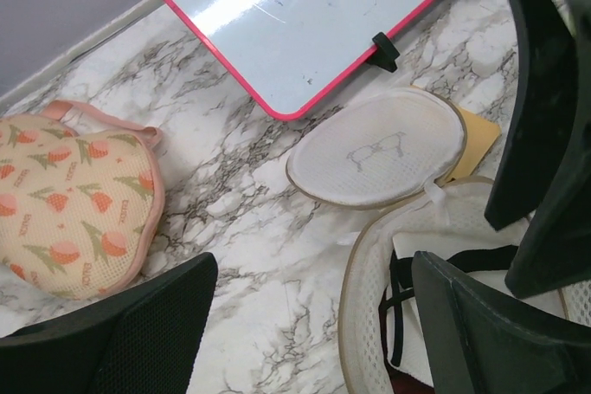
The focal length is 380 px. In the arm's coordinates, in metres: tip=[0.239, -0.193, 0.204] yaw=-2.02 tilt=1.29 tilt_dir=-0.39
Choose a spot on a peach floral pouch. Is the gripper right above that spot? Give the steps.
Peach floral pouch: at (62, 188)
Going straight down, the gripper lands at: (346, 298)
Offset right in the image ≈ -0.284 m
Offset up in the image ≈ 0.126 m
Image right, in the arm's axes = (cos(yaw), sin(yaw)) = (cos(-2.02), sin(-2.02)) = (-0.434, -0.901)
Image up, in the arm's axes = (-sin(yaw), cos(yaw)) = (0.901, -0.434)
Move = offset right × image right + offset up × image up = -0.284 × (-0.434, -0.901) + 0.126 × (0.901, -0.434) = (0.237, 0.201) m
Target = tip + move = (0.239, -0.193) + (0.237, 0.201) = (0.476, 0.008) m
Distance to move = √(0.237² + 0.201²) = 0.311 m
Lined up (within 0.02 m)? 0.311 ≥ 0.02, so no
